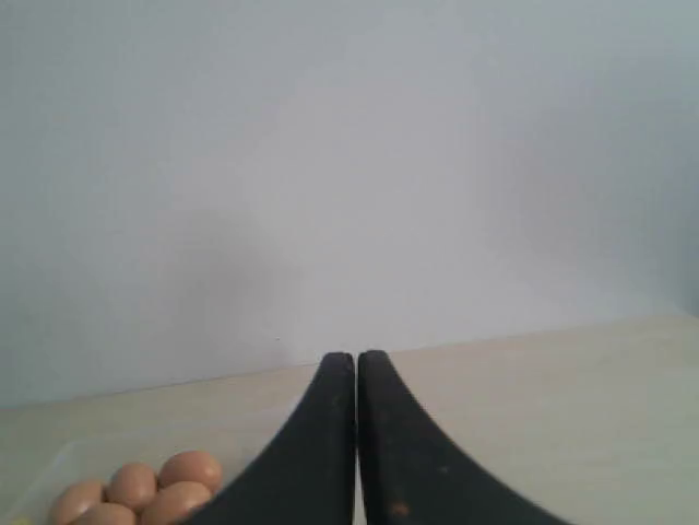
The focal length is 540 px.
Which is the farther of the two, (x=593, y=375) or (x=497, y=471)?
(x=593, y=375)

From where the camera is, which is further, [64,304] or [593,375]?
[64,304]

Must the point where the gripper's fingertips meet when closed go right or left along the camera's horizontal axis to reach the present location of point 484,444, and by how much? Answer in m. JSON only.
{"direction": "right", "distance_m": 0.128}

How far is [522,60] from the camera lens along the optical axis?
63.8 centimetres

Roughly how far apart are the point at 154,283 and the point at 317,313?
0.21 meters

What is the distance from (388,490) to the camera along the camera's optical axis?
68 millimetres

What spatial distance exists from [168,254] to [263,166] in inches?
6.65

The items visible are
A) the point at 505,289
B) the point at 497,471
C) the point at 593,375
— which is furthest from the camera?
the point at 505,289

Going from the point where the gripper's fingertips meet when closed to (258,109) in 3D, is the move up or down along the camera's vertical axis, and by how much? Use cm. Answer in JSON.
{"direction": "up", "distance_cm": 19.1}

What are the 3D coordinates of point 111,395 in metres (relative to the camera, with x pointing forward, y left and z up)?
(0.737, 0.320, -0.209)

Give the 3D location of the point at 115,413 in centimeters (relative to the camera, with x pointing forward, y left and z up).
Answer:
(68.4, 29.3, -21.7)

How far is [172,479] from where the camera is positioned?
1.516 ft

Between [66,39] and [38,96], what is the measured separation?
75 mm

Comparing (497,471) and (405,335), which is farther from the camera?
(405,335)

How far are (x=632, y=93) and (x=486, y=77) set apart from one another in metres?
0.18

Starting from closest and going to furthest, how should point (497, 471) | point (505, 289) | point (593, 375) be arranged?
point (497, 471)
point (593, 375)
point (505, 289)

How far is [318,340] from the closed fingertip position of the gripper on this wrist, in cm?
61.4

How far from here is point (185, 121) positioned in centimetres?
65.0

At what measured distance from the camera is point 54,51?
2.066 feet

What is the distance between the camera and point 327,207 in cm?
67.8

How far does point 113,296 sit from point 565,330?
0.60m

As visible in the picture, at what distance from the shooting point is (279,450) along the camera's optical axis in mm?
79

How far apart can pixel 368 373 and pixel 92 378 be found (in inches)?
29.69

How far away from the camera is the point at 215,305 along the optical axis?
0.71 m

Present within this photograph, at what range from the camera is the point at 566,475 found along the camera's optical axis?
461 mm

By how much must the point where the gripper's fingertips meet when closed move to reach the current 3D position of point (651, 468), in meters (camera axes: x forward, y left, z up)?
(0.335, -0.253, -0.157)

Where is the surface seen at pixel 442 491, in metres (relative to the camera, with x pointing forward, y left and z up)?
(0.067, -0.012, -0.031)
